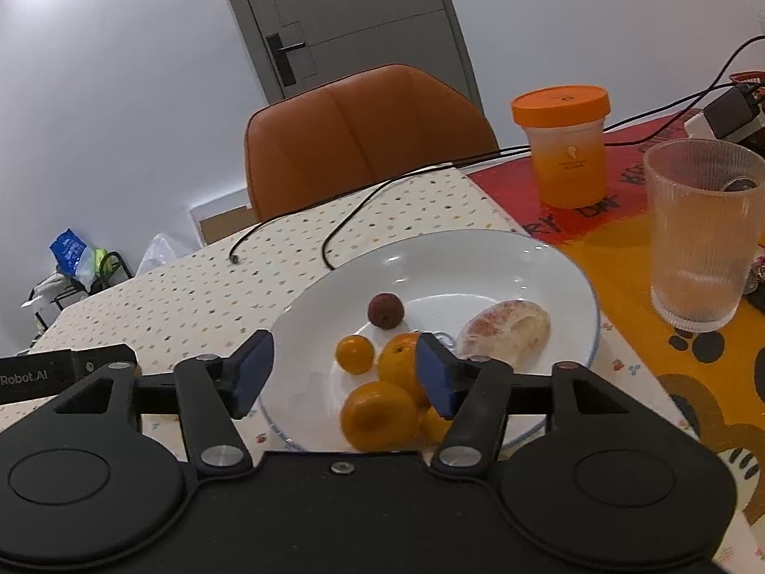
Prompt: If detections are sorted by top-left-origin y in ascending order, which comes first, the dark red fruit at pixel x=386, y=309 or the bigger orange at pixel x=377, y=416?
A. the bigger orange B. the dark red fruit
Response: B. the dark red fruit

Prompt: If someone behind the camera can't find the orange-lidded jar, should I say check to the right or left of the dark red fruit at pixel x=386, y=309?
A. left B. right
Response: B. right

Prompt: Which side edge of the image is the orange-lidded jar not nearer to than the bigger orange at pixel x=377, y=416, left or right?
A. left B. right
Response: A. left

Prompt: Suppose a cable pulls the orange-lidded jar and the bigger orange at pixel x=377, y=416 toward the lens at the same speed. Does the bigger orange at pixel x=377, y=416 arrive first?
A. no B. yes
Response: B. yes

Prompt: If a sonar at the camera pinged, whose echo would come back last, the dark red fruit at pixel x=386, y=309 or the bigger orange at pixel x=377, y=416?
A. the bigger orange B. the dark red fruit
Response: B. the dark red fruit

